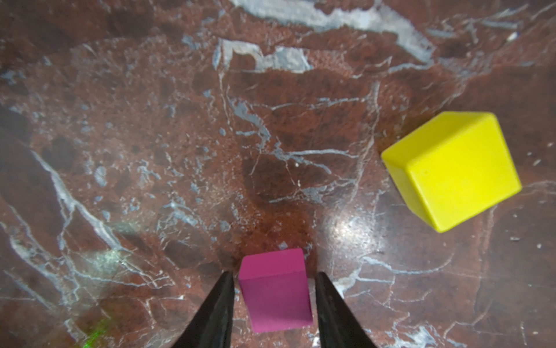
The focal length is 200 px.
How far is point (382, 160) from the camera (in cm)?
8.4
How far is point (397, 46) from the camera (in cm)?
7.2
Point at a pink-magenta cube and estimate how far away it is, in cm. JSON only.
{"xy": [273, 274], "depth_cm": 8.7}
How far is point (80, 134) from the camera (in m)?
0.084
